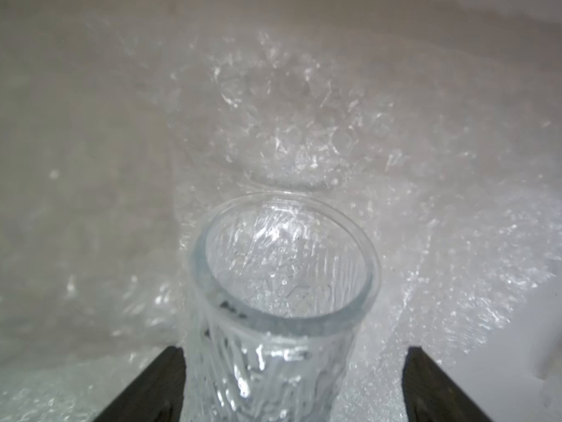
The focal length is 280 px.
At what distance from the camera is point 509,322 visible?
0.598 ft

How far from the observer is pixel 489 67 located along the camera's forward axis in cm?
9.4

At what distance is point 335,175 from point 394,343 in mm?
138

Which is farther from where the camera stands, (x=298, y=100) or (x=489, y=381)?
(x=489, y=381)

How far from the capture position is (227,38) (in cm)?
9.0

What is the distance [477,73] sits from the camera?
3.75 inches

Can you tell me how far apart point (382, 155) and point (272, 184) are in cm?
4.8

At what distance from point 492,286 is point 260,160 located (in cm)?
15.5

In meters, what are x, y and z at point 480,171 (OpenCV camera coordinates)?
(0.088, -0.016, 0.118)

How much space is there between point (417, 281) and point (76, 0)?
0.612 feet

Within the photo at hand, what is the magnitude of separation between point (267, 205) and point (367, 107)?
0.193 feet

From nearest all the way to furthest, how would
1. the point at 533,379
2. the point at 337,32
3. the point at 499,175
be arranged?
1. the point at 337,32
2. the point at 499,175
3. the point at 533,379

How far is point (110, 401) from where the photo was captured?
23.9 cm

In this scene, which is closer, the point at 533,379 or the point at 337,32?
the point at 337,32

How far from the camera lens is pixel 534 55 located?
0.301 ft

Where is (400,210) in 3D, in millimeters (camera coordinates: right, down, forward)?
(57, 0, 130)

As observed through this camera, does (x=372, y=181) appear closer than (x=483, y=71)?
No

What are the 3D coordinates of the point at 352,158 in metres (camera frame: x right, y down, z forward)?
(0.030, -0.021, 0.115)

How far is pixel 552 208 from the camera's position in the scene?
12.9cm

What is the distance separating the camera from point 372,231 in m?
0.14

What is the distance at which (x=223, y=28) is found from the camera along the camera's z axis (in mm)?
88

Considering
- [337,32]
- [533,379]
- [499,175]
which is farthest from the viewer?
[533,379]

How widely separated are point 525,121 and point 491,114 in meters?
0.01
